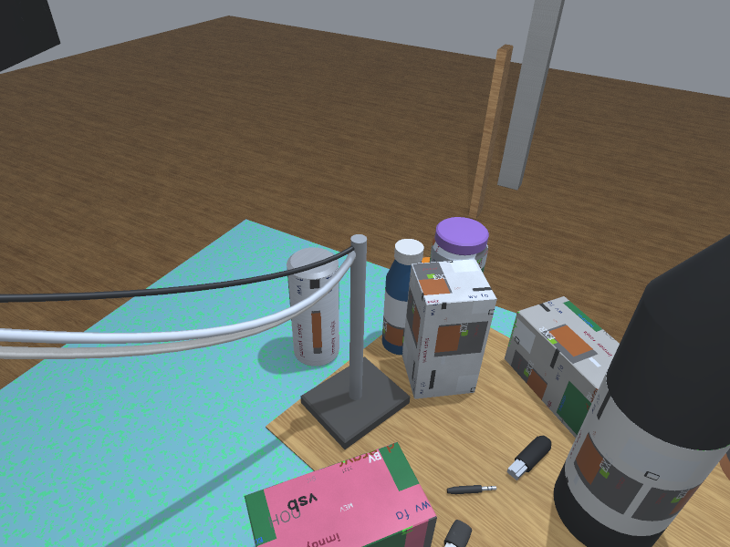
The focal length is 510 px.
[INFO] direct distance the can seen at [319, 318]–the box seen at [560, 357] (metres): 0.246
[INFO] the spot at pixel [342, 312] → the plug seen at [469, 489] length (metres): 0.274
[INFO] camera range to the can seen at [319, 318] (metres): 0.539
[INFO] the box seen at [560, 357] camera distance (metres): 0.508
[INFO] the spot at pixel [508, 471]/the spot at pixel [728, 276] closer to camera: spot at pixel [728, 276]
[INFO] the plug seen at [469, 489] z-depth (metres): 0.465
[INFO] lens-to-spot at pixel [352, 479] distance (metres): 0.393
